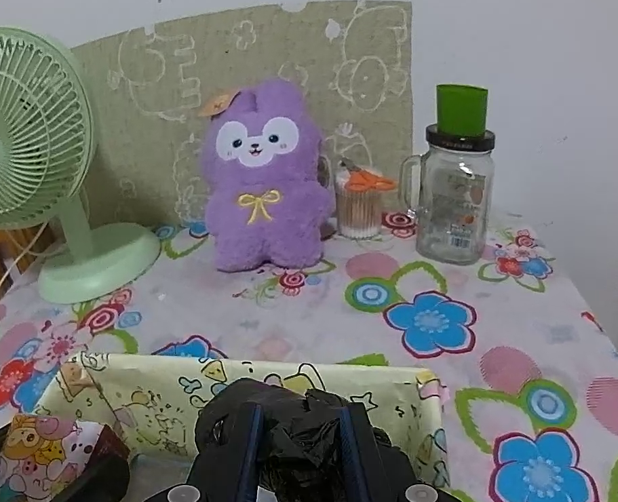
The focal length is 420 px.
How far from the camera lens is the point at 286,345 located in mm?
348

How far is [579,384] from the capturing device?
0.274m

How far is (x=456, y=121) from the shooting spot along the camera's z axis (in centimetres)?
37.6

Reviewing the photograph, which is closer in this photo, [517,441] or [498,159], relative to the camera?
[517,441]

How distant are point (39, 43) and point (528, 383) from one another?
0.497 metres

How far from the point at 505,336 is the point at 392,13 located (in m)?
0.387

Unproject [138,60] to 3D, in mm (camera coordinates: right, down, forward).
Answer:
(-218, -257, 475)

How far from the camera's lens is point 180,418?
0.678 ft

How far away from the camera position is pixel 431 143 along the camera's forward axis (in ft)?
1.304

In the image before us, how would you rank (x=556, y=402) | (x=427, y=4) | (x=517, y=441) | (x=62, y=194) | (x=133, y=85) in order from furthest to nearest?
(x=133, y=85) > (x=427, y=4) > (x=62, y=194) > (x=556, y=402) > (x=517, y=441)

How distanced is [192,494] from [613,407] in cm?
32.8

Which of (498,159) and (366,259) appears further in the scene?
(498,159)

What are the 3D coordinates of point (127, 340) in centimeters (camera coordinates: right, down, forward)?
(-17.3, 8.2, 36.4)

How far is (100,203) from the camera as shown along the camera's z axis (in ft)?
1.887

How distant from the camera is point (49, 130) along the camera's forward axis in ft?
1.023

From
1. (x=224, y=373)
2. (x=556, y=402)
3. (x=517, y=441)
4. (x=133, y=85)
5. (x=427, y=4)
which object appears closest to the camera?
(x=224, y=373)

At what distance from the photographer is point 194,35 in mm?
463

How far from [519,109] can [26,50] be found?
0.564 metres

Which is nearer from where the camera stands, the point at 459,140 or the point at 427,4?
the point at 459,140

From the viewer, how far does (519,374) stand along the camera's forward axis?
0.292 metres

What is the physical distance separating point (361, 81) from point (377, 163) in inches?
4.39

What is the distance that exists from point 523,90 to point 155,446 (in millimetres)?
566

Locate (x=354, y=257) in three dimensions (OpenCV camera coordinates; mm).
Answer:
(50, 7, 461)
